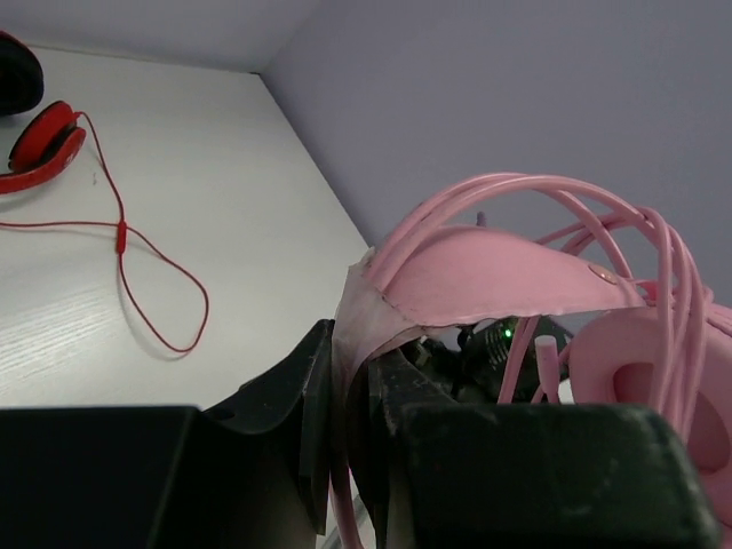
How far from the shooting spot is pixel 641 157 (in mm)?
659

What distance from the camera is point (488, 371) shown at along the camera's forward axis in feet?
1.153

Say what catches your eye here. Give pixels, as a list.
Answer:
- round ear cup [595,357]

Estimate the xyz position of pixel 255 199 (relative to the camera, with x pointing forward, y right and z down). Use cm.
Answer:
(71.6, -18.2, -13.0)

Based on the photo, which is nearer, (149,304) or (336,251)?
(149,304)

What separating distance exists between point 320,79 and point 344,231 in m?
0.299

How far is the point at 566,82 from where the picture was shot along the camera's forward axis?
0.674 metres

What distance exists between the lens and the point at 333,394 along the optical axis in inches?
4.46

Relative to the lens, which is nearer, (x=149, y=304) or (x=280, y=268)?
(x=149, y=304)

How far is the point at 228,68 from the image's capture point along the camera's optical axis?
2.727 feet

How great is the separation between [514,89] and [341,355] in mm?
720

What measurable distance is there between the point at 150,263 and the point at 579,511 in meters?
0.566

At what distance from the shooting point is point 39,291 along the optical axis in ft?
1.388

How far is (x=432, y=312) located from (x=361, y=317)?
0.061ft

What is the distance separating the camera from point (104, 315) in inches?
18.04

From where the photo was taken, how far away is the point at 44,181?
442 millimetres

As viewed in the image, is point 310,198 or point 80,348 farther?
point 310,198

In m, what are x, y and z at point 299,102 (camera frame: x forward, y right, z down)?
(0.897, -0.141, -0.359)
